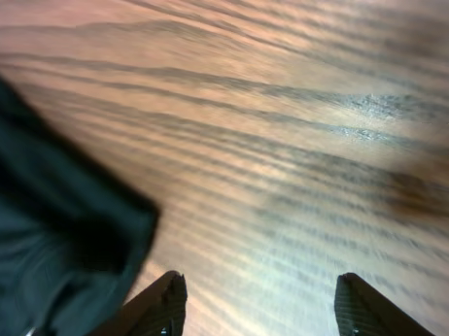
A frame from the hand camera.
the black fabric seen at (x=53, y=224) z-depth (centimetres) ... 17
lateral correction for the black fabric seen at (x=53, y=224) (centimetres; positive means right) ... -11
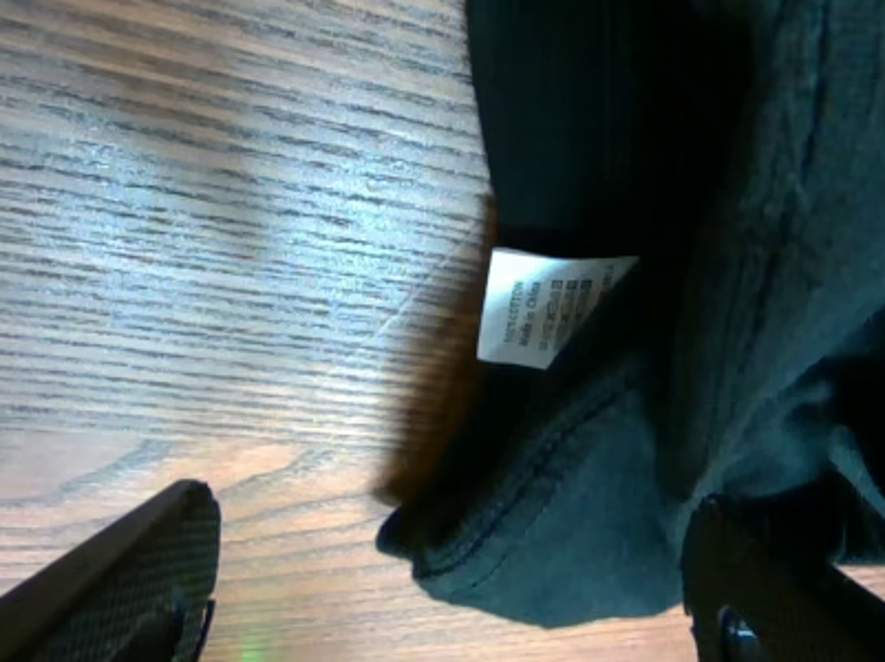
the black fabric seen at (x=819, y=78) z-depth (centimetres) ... 8
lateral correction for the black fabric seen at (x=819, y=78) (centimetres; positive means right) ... 4
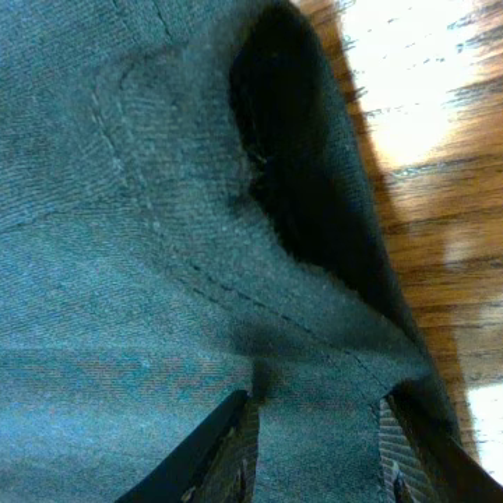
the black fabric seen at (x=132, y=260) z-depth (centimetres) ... 9
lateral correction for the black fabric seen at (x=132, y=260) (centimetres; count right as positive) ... -4
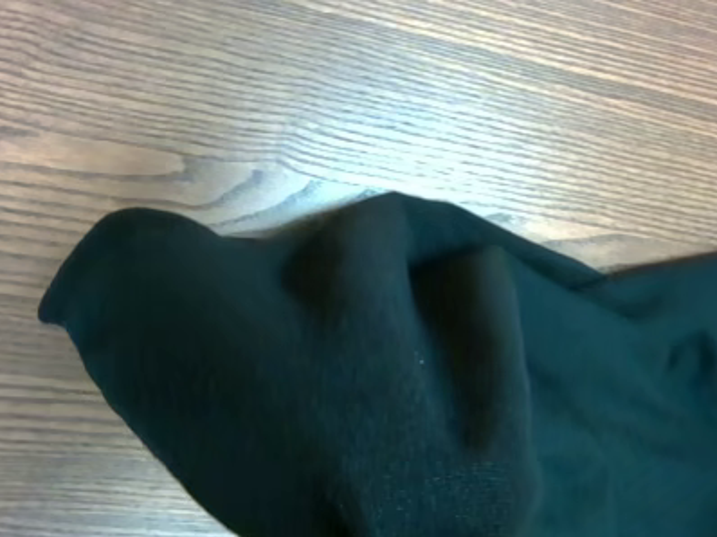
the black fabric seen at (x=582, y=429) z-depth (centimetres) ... 36
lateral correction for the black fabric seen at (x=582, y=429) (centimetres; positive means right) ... 12
